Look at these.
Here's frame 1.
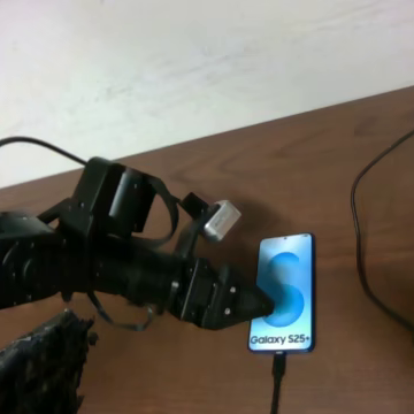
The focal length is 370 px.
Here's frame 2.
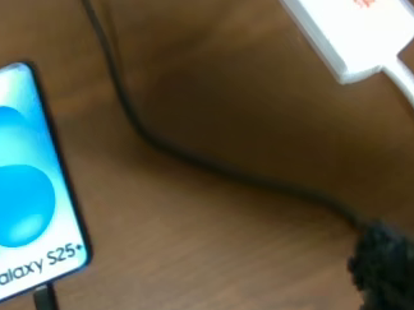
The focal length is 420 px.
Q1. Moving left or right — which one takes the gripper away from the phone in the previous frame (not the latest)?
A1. Left.

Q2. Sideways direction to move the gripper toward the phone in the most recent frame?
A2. Left.

